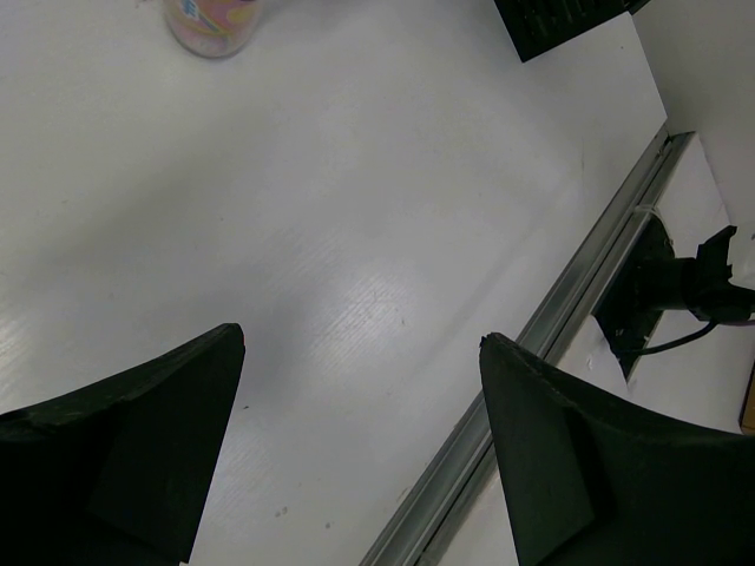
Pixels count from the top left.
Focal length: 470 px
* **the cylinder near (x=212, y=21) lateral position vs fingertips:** Left: 3.4 in
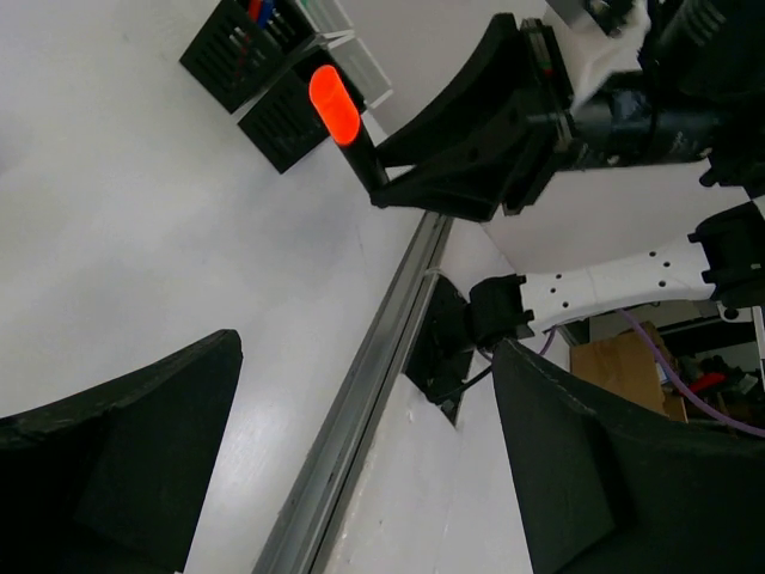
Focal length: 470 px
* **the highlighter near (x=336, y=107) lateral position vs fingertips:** Left: 0.7 in
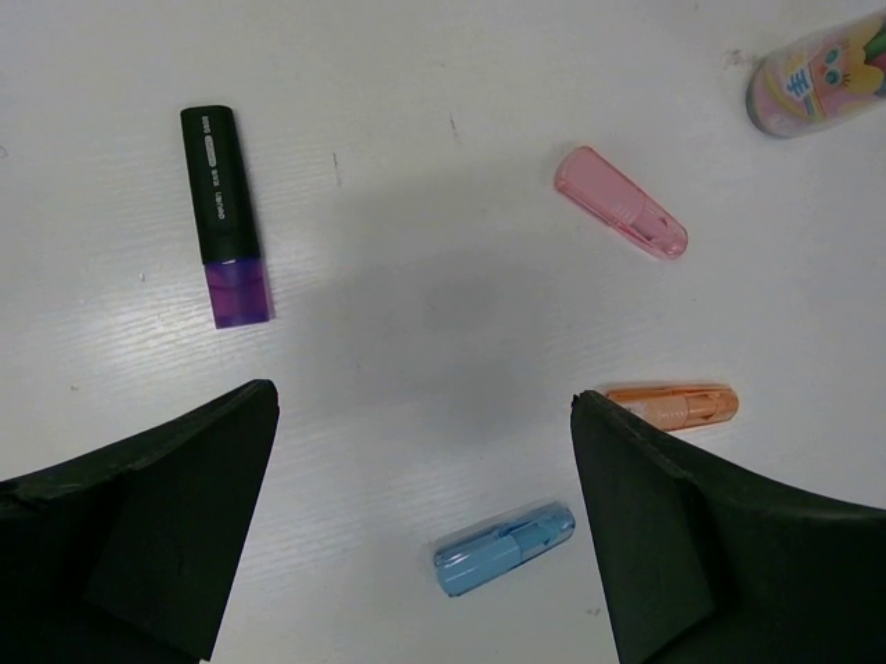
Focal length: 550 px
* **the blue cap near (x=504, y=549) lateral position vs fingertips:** Right: 1.6 in
